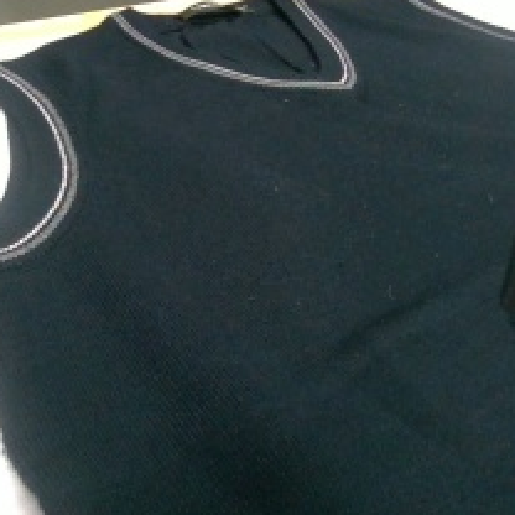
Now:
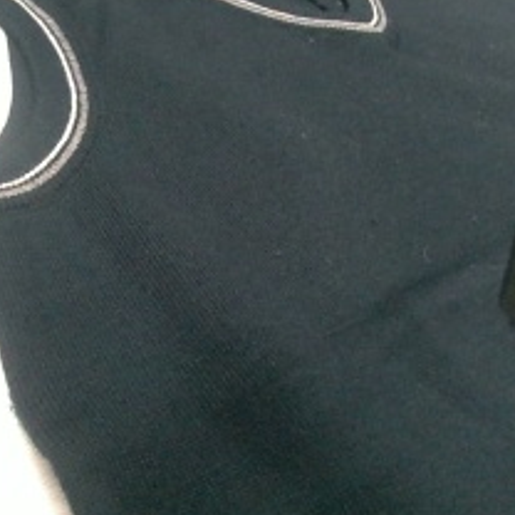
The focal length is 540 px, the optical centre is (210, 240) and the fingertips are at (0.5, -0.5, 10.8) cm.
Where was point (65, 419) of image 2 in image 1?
[51, 458]
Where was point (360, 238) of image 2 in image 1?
[328, 281]
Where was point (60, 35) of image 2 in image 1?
[54, 112]
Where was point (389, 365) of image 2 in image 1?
[353, 396]
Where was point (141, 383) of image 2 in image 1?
[122, 423]
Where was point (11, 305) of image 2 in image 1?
[4, 358]
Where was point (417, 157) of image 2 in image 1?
[383, 201]
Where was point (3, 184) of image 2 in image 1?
out of view
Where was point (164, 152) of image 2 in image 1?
[147, 212]
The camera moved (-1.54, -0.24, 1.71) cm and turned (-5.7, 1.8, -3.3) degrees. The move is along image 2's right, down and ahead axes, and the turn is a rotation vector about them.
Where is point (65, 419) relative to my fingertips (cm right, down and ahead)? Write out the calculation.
Match in image 1: (51, 458)
Lens distortion: small
Corrected for the turn = (51, 458) rotated by (5.7, -1.8, 3.3) degrees = (28, 390)
Parallax in x = 28 - 65 = -37 px
Pixels from centre = 28 - 210 = -182 px
Depth = (focal length * move right - pixels from centre * move ahead) / parallax = (540 * (-1.54) - (-182) * 1.71) / (-37) = (-831.6 - (-311.22)) / (-37) = -520.38 / (-37) = 14.1 cm
Right of the camera = (x - centre x) * depth / focal length = (65 - 210) * 14.1 / 540 = -3.8 cm
Down from the camera = (y - centre y) * depth / focal length = (419 - 240) * 14.1 / 540 = 4.7 cm
From the fingertips = (right, down, depth) - fingertips = (-3.8, 4.7, 14.1) - (0.5, -0.5, 10.8) = (-4.3, 5.2, 3.3) cm
If I closed now, would that point be between the fingertips? no
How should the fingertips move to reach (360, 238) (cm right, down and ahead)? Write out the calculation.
Match in image 1: (328, 281)
Lens distortion: small
Corrected for the turn = (328, 281) rotated by (5.7, -1.8, 3.3) degrees = (309, 233)
Parallax in x = 309 - 360 = -51 px
Pixels from centre = 309 - 210 = 99 px
Depth = (focal length * move right - pixels from centre * move ahead) / parallax = (540 * (-1.54) - 99 * 1.71) / (-51) = (-831.6 - 169.29) / (-51) = -1000.89 / (-51) = 19.6 cm
Right of the camera = (x - centre x) * depth / focal length = (360 - 210) * 19.6 / 540 = 5.4 cm
Down from the camera = (y - centre y) * depth / focal length = (238 - 240) * 19.6 / 540 = -0.1 cm
From the fingertips = (right, down, depth) - fingertips = (5.4, -0.1, 19.6) - (0.5, -0.5, 10.8) = (4.9, 0.4, 8.8) cm
If I closed now, would that point be between the fingertips? no
